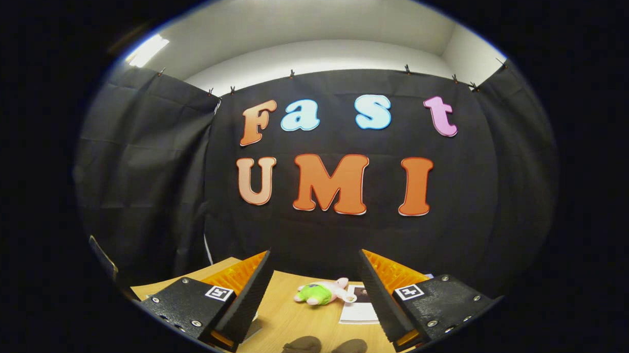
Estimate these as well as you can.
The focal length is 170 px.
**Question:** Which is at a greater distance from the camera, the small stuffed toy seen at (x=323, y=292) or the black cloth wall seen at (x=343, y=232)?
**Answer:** the black cloth wall

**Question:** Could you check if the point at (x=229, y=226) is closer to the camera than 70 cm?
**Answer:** no

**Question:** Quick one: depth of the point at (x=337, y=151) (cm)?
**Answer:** 85.1 cm.

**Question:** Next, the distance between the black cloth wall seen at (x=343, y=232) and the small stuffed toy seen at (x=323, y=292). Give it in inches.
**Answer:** Close to 15.8 in.

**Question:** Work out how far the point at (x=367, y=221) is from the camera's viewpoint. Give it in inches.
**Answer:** Looks like 30.7 in.

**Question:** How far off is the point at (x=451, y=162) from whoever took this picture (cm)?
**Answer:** It's about 66.8 cm away.

